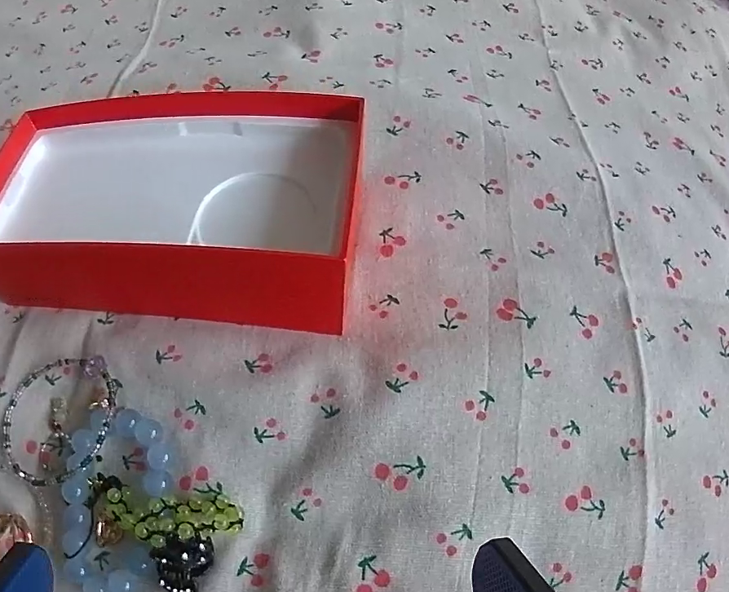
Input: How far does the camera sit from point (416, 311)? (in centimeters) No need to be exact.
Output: Roughly 22 centimeters
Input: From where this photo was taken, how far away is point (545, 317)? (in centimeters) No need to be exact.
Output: Roughly 22 centimeters
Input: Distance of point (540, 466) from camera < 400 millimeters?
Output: Yes
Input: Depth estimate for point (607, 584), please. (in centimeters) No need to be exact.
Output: Roughly 16 centimeters
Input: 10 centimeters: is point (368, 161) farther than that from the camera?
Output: Yes
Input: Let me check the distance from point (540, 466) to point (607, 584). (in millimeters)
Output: Roughly 58 millimeters
